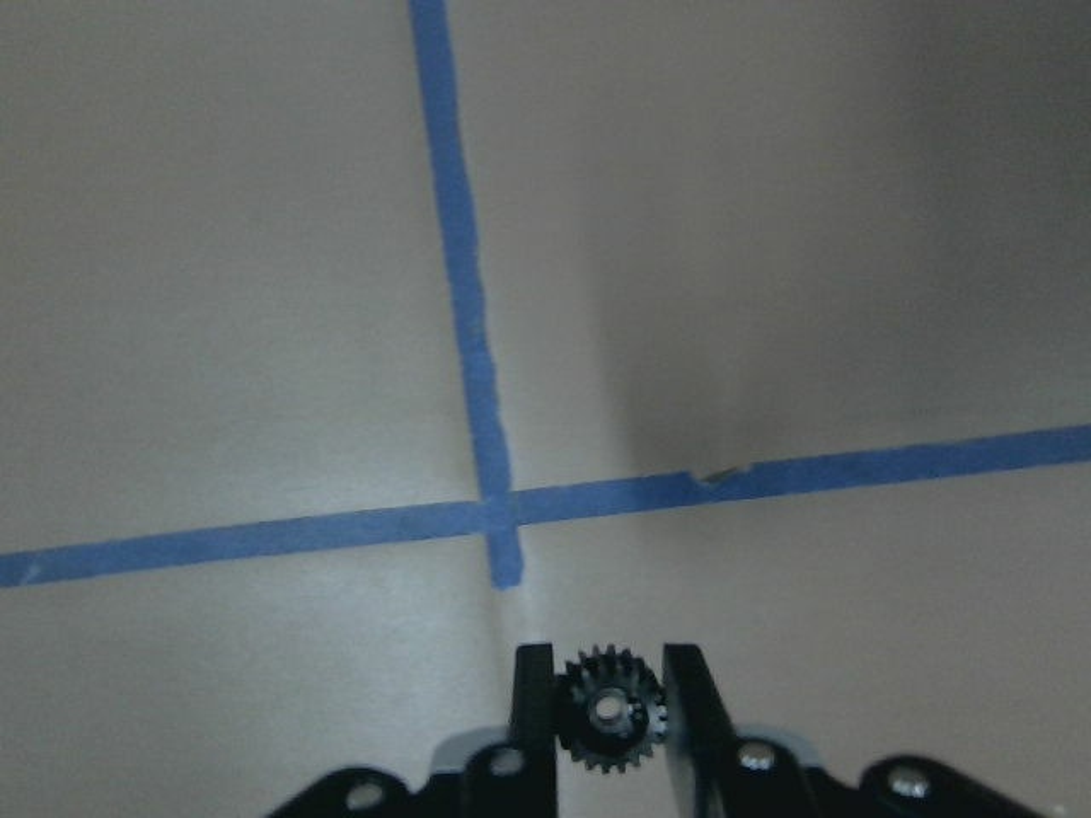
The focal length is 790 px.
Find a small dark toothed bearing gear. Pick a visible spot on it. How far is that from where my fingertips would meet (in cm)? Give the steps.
Where the fingertips would meet: pixel (607, 694), depth: about 16.0 cm
Small dark toothed bearing gear: pixel (611, 711), depth: about 13.7 cm
Forward = object depth - fingertip depth = 13.7 - 16.0 = -2.3 cm
Right of the fingertips: about -0.1 cm
Down from the fingertips: about -0.5 cm
Total distance = sqrt(forward^2 + right^2 + down^2) = sqrt((-2.3)^2 + (-0.1)^2 + (-0.5)^2) = 2.4 cm
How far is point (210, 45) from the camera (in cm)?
21.4
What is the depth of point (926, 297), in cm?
21.2
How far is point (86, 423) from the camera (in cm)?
22.8
